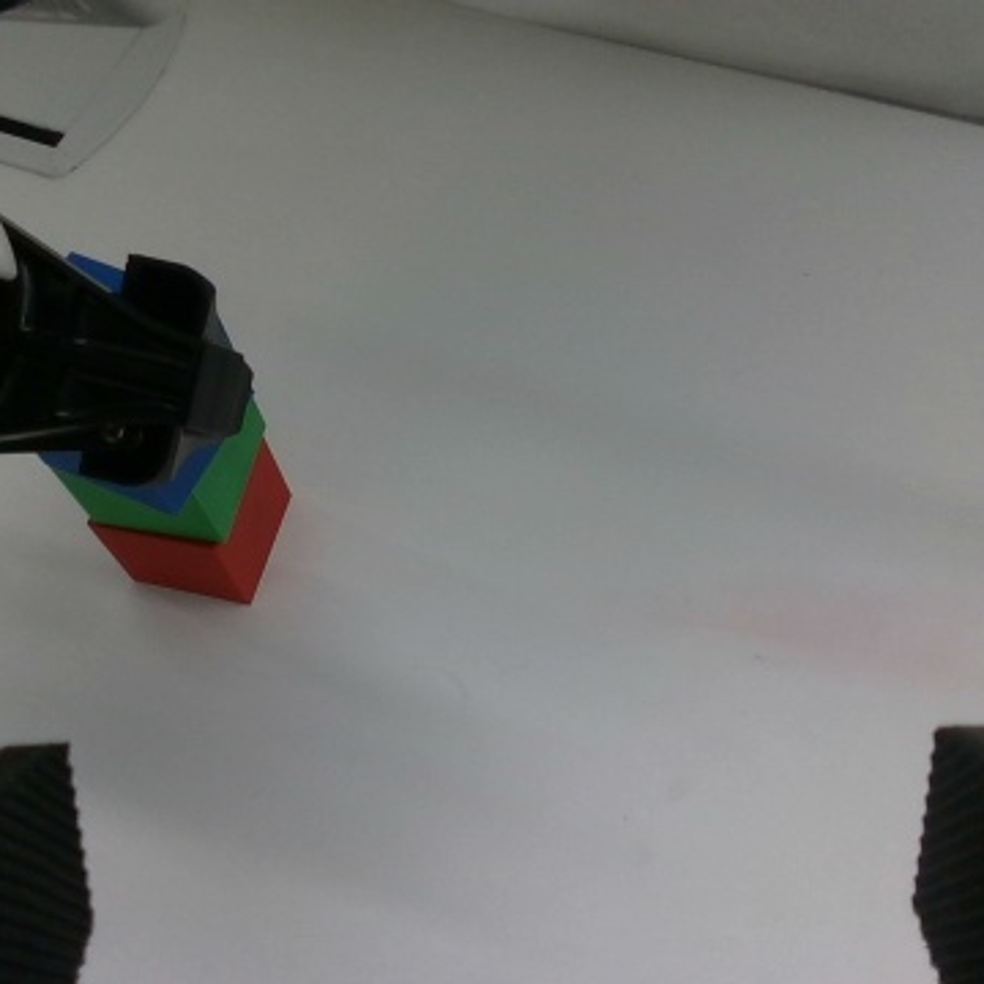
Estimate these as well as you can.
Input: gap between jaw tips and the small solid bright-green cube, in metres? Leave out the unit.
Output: 0.320
